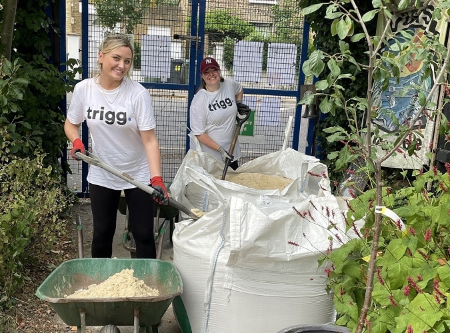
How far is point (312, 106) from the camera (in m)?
5.49
